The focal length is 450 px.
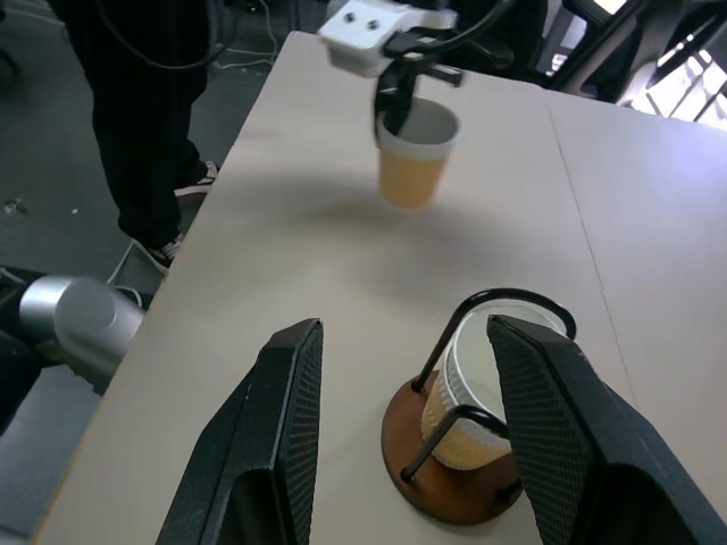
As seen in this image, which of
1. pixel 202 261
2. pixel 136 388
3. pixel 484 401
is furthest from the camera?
pixel 202 261

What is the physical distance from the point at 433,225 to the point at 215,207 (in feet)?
0.707

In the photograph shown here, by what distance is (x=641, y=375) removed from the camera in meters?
0.383

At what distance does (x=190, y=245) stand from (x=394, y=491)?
0.263 m

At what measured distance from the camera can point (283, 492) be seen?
6.3 centimetres

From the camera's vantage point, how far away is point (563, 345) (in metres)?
0.080

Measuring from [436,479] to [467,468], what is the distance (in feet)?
0.072

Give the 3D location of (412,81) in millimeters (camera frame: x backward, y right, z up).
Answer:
(-334, 41, 144)

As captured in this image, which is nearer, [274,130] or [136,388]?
[136,388]

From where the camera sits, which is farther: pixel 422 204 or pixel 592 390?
pixel 422 204

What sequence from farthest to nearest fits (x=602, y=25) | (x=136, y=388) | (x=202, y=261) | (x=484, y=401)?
(x=602, y=25) > (x=202, y=261) > (x=136, y=388) > (x=484, y=401)

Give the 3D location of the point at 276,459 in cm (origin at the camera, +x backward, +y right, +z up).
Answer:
(-6.3, -1.2, -2.6)

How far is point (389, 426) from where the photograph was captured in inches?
12.26

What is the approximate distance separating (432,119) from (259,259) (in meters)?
0.202

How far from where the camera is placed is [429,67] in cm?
32.7

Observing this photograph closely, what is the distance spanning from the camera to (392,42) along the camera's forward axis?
0.307 m

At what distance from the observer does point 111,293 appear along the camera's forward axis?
17.43 inches

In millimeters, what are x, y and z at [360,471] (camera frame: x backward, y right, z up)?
(-297, 1, -132)

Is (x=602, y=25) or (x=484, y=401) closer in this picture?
(x=484, y=401)

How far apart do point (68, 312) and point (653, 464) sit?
0.449 metres

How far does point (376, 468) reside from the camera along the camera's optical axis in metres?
0.301

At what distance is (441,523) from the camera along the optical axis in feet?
0.932
